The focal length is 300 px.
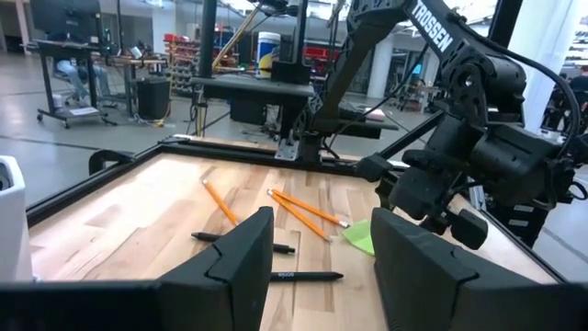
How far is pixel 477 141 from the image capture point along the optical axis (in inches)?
13.74

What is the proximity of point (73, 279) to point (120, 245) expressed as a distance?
7.2cm

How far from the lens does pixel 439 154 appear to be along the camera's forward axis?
0.372 metres

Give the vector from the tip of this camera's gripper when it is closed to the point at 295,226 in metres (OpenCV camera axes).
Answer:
(-0.012, 0.078, 0.388)

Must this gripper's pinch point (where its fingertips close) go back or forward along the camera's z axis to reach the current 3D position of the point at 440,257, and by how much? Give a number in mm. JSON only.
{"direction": "back", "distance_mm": 42}

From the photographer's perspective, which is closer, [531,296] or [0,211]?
[531,296]

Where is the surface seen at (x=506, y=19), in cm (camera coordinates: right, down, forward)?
(39.3, -27.9, 55.1)

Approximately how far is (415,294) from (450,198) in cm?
33.3

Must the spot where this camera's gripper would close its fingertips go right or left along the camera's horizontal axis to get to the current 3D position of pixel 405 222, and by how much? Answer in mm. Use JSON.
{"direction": "right", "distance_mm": 23}

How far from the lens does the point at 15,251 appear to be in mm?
221

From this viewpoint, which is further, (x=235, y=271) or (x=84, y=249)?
(x=84, y=249)

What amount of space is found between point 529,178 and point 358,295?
229 millimetres

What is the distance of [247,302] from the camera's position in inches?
2.75

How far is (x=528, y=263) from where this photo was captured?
0.467 meters

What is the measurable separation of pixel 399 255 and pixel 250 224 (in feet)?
0.142

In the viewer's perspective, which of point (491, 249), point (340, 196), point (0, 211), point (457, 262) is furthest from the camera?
point (340, 196)

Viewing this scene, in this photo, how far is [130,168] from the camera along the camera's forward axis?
2.017 feet

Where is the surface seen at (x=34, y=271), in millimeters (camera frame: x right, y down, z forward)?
(-294, 115, 330)

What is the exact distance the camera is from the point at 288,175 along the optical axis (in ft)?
2.309

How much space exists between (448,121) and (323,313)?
10.82 inches

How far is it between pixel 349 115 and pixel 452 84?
34.2 cm

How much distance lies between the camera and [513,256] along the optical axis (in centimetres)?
47.9

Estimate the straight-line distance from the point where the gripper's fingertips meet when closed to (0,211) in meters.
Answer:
0.236

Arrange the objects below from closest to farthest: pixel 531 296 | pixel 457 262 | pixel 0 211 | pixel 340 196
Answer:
pixel 531 296, pixel 457 262, pixel 0 211, pixel 340 196

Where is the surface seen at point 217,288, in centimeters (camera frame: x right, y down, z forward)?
(-1.4, 2.1, 5.3)

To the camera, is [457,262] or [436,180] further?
[436,180]

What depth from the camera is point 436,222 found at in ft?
1.279
